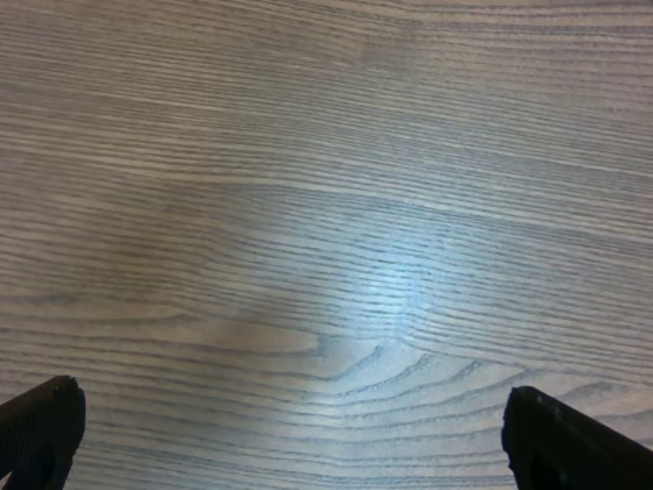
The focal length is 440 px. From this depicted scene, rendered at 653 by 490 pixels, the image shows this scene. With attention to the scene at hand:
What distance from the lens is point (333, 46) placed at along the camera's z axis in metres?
0.286

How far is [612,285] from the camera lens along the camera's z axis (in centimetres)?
29.4

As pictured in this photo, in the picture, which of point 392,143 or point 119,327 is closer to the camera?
point 119,327

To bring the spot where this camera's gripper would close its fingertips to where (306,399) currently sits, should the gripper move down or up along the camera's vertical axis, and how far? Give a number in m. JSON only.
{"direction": "down", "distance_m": 0.059}

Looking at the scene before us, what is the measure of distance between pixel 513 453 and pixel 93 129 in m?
0.275

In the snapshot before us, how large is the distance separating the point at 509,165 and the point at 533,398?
233 mm

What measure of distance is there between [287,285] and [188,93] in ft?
0.446

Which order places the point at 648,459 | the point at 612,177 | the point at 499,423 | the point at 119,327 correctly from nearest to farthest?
the point at 648,459 < the point at 119,327 < the point at 499,423 < the point at 612,177

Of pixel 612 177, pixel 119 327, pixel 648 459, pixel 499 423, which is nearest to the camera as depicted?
pixel 648 459

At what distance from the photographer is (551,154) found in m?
0.297

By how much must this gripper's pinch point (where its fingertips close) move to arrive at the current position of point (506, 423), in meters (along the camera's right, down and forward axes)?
(0.047, 0.005, 0.004)

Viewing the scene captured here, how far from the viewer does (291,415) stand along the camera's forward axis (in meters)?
0.264

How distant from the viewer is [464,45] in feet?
0.972

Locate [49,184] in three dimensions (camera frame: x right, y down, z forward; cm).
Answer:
(-17.0, -3.7, 25.8)

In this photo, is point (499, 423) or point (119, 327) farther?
point (499, 423)

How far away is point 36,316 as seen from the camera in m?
0.251

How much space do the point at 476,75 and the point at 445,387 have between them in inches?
7.91

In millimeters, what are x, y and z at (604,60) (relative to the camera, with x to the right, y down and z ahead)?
(185, -123, 306)

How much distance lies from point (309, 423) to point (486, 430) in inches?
4.30

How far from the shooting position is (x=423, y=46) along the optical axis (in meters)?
0.293

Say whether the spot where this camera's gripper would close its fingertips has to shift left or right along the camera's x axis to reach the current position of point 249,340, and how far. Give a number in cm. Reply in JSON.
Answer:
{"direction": "left", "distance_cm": 3.9}

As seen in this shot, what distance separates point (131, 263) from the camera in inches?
10.25

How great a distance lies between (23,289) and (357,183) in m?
0.213

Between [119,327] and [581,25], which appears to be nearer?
[119,327]

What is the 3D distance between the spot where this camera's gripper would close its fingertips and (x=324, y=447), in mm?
192

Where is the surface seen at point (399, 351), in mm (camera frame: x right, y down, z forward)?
(44, 66, 275)

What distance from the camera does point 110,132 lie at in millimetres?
265
